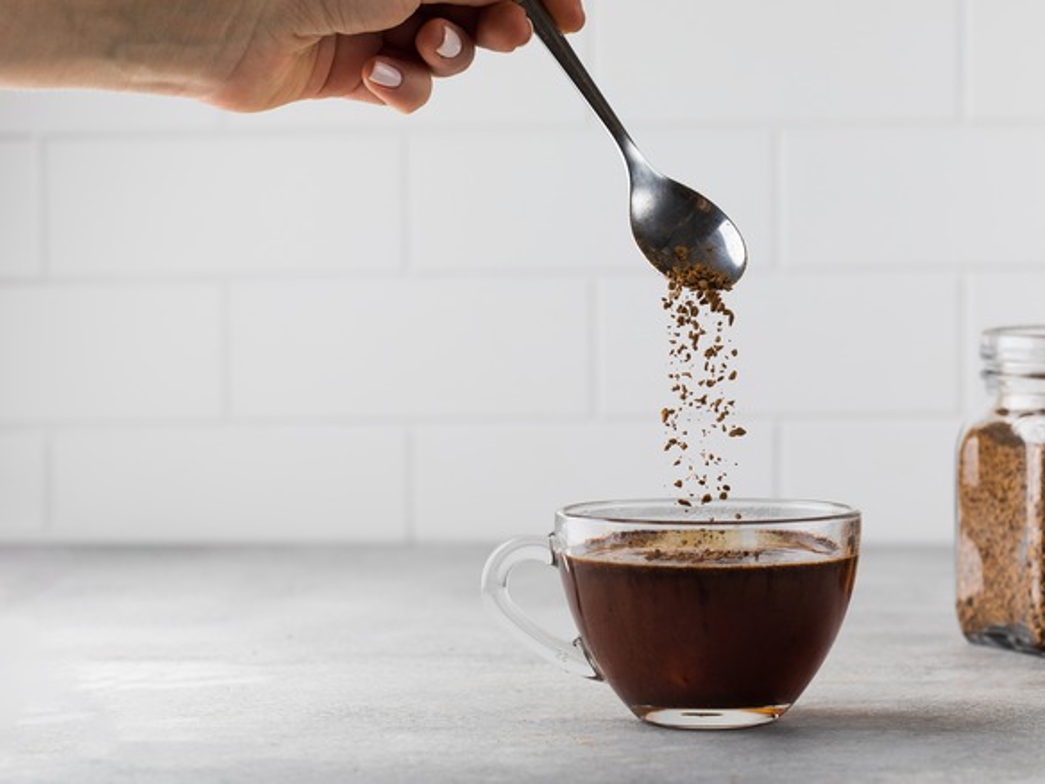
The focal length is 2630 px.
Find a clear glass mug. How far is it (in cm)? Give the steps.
Pixel: (693, 600)
Edges: (485, 600), (847, 604)
Apparent size = sqrt((847 - 485)^2 + (604 - 600)^2) = 362 px
True size: about 12.2 cm
Depth = focal length * true size / apparent size = 2630 * 12.2 / 362 = 88.6 cm
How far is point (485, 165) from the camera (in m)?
1.376
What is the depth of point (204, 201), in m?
1.386
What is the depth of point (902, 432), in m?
1.376
